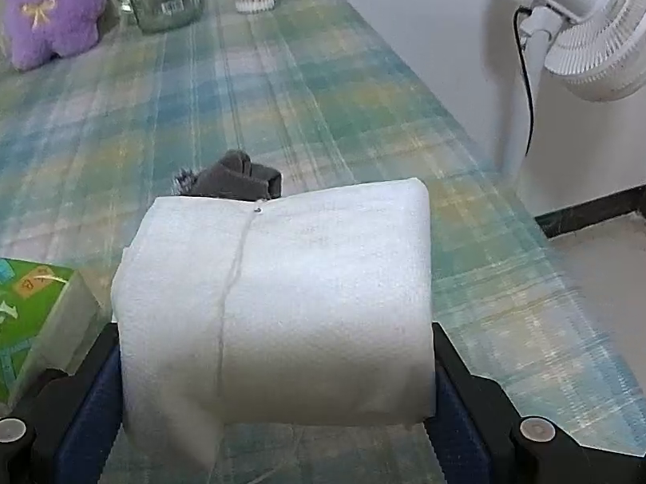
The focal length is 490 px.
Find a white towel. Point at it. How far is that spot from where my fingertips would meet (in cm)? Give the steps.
Where the fingertips would meet: pixel (276, 342), depth ≈ 12.9 cm
White towel: pixel (291, 310), depth ≈ 10.2 cm
Forward = object depth − fingertip depth = 10.2 − 12.9 = -2.7 cm
Right of the fingertips ≈ 0.3 cm
Down from the fingertips ≈ -1.5 cm
Distance = √(forward² + right² + down²) = √((-2.7)² + 0.3² + (-1.5)²) = 3.1 cm
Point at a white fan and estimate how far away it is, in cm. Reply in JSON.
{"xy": [606, 18], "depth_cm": 47.9}
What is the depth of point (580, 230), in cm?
111.0
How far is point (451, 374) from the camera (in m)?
0.09
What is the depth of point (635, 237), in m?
1.05
